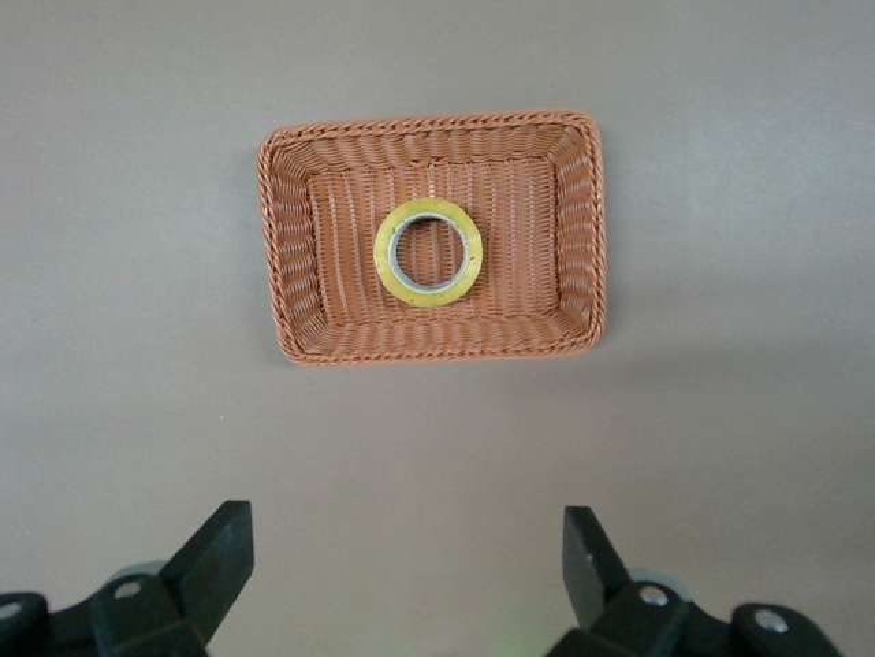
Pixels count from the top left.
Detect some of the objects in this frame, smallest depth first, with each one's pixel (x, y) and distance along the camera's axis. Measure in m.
1. yellow tape roll: [384, 247]; 0.546 m
2. brown wicker basket: [531, 182]; 0.580 m

